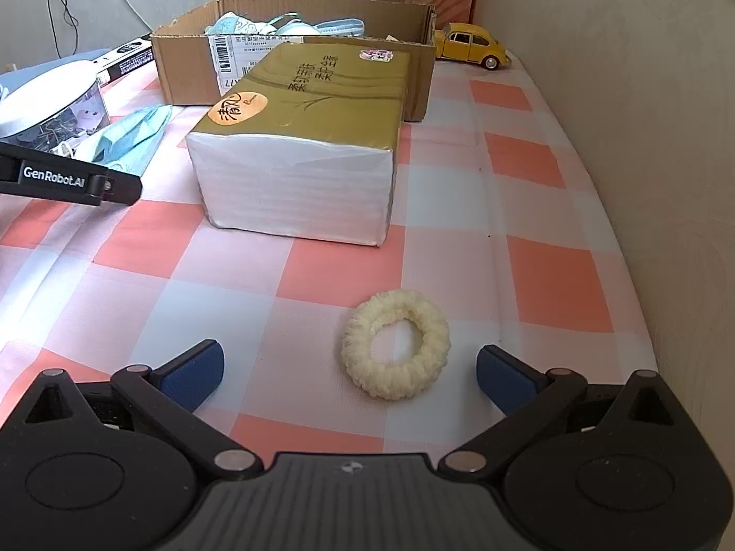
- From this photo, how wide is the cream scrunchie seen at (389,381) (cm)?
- 4.5 centimeters
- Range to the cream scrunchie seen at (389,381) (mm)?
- 140 millimeters
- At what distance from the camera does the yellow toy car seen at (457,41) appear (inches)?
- 14.7 inches
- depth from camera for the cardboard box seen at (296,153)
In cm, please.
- 16.0 centimeters
